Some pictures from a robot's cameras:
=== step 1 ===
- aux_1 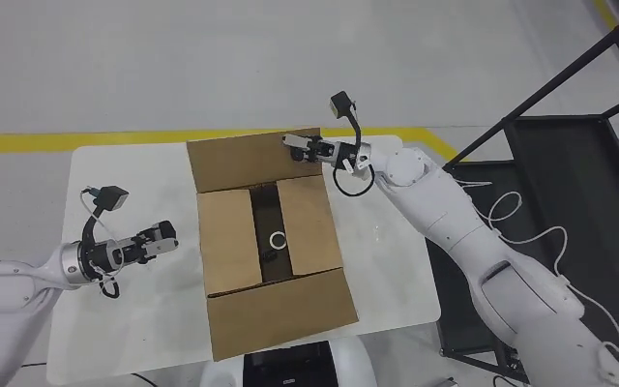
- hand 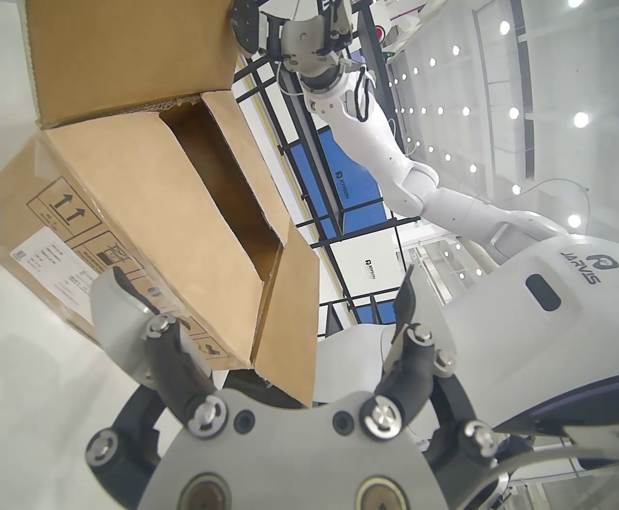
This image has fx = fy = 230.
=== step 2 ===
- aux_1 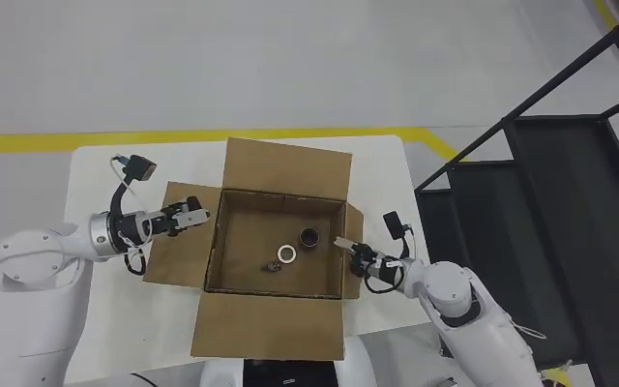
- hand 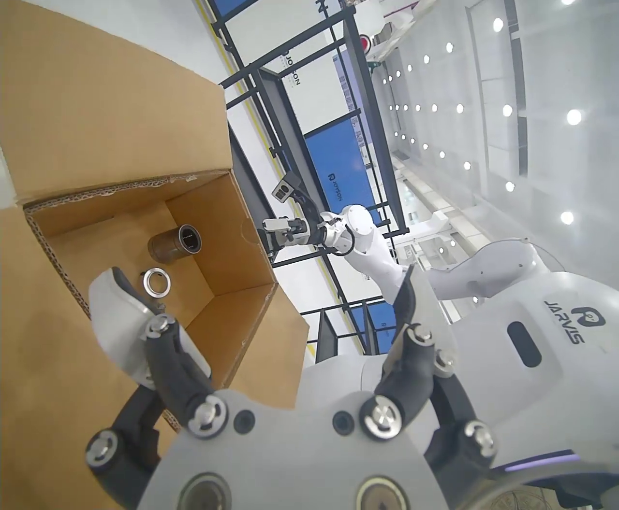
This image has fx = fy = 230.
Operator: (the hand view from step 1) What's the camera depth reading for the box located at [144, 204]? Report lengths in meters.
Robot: 0.16 m
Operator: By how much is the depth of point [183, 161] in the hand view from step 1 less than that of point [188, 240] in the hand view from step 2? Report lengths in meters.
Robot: 0.19 m
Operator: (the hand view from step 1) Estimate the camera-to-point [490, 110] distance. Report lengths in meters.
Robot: 3.81 m
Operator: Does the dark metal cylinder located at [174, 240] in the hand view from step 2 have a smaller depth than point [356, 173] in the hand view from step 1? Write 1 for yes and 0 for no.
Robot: 1
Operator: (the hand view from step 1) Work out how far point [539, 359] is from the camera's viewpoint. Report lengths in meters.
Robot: 0.27 m
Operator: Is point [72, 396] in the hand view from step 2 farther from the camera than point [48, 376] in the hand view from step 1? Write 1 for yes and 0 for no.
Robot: 0
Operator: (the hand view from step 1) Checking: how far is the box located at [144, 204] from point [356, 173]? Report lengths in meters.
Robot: 3.20 m
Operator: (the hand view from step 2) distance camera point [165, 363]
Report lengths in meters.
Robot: 0.07 m
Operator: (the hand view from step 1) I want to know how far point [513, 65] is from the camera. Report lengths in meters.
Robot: 3.10 m
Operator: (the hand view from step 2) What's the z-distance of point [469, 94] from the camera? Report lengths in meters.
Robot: 3.89 m
